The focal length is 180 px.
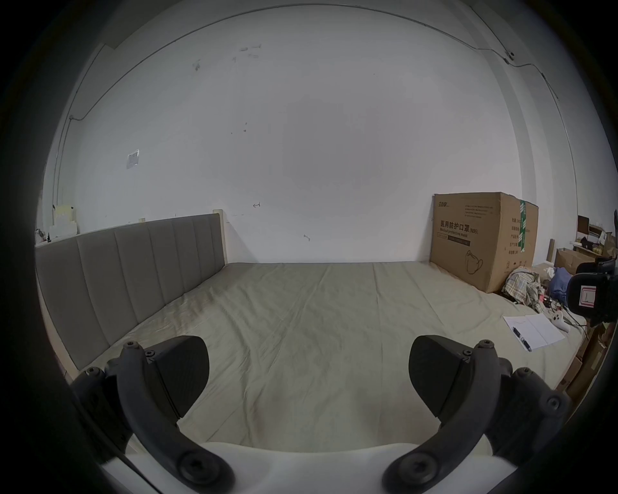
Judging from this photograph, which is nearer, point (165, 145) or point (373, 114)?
point (373, 114)

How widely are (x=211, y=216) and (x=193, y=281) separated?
0.429 meters

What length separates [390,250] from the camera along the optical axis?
3.941 ft

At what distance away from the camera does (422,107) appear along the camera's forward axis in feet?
3.059

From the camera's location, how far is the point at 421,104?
0.927 m

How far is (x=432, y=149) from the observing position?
1.012 metres

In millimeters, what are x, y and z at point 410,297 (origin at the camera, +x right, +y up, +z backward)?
(428, -210, -676)

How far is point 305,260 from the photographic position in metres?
1.246

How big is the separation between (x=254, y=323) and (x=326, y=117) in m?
1.256

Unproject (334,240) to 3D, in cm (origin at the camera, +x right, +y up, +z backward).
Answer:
(16.7, 5.0, -120.7)

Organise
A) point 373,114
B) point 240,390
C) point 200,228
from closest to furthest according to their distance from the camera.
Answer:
point 240,390, point 200,228, point 373,114

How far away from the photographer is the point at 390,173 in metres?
1.091

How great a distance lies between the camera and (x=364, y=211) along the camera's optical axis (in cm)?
115.8

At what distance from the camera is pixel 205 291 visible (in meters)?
0.758

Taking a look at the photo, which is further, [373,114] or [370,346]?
[373,114]

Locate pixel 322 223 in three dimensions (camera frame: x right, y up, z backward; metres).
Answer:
(0.086, 0.157, -1.188)

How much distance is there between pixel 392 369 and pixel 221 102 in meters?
1.799

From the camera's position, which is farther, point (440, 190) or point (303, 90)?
point (440, 190)

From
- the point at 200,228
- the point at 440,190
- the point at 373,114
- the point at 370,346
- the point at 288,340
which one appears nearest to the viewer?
the point at 370,346

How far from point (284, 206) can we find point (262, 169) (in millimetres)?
295

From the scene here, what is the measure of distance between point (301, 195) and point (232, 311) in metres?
0.828

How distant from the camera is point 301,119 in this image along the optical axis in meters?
1.038

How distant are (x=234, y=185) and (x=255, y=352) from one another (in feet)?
3.605
